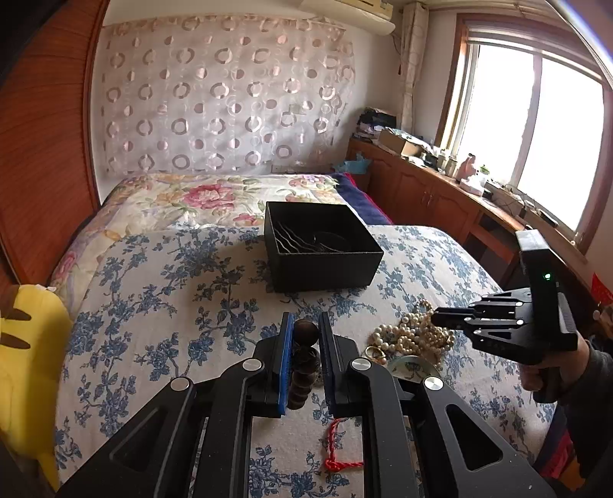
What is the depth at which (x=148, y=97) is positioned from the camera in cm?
124.6

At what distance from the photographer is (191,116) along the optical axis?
4.976ft

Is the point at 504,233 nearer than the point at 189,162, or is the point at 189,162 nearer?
the point at 504,233

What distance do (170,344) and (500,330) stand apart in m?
0.324

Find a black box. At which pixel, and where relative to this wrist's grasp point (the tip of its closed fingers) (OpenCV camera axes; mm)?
(322, 245), offset (23, -55, 196)

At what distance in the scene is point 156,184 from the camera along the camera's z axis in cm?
106.9

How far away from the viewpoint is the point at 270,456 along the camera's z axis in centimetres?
13.4

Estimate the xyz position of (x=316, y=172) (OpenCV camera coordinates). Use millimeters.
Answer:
(100, -860, 2204)

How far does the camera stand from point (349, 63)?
5.244ft

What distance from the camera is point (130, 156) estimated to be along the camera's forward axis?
4.850ft

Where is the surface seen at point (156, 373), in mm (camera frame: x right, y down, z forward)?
(-136, 103, 166)

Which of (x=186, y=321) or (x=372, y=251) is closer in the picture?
(x=186, y=321)

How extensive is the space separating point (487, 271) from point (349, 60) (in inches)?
85.62

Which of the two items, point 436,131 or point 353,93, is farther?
point 353,93

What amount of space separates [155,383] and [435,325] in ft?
0.994

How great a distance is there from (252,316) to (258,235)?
15.6cm

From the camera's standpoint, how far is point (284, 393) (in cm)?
7.2

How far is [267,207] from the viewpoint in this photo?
0.321m
